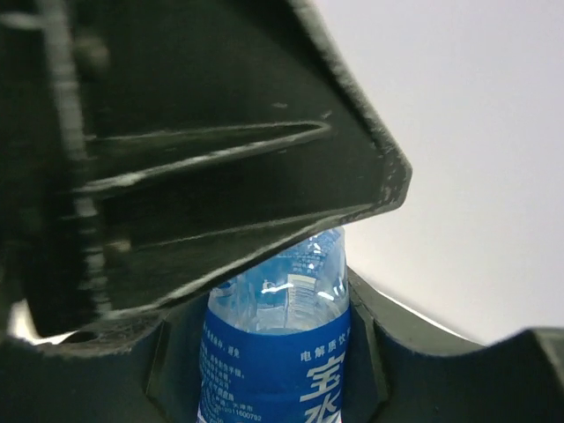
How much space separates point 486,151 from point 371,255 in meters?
0.339

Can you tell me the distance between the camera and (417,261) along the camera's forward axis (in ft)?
2.855

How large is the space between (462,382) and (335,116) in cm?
4.9

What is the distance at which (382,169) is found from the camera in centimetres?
8.7

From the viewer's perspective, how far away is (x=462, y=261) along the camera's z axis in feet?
2.727

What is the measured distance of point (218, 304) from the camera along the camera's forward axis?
0.105 meters

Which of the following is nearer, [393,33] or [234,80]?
[234,80]

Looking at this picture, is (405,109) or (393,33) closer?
(393,33)

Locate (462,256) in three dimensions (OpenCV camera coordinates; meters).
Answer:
(0.387, 0.096, 0.824)

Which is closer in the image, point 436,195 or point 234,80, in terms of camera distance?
point 234,80

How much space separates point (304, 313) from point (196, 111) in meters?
0.062

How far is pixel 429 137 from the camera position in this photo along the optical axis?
0.710 m

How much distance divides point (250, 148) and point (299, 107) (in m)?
0.012

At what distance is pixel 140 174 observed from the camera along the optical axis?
6.0 cm

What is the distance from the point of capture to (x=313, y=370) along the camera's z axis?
102 mm

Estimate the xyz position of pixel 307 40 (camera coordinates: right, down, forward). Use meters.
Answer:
(0.004, -0.029, 0.064)

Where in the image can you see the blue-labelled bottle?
(275,380)

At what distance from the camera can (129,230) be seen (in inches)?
2.47
